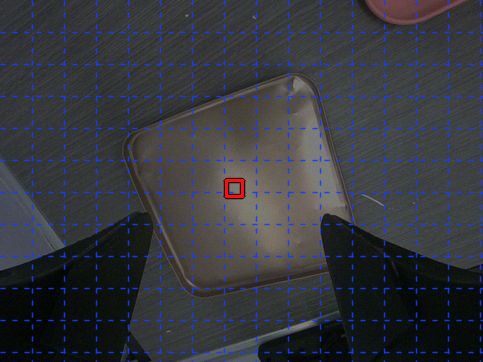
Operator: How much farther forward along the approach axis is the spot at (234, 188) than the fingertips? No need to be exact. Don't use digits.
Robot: nine centimetres
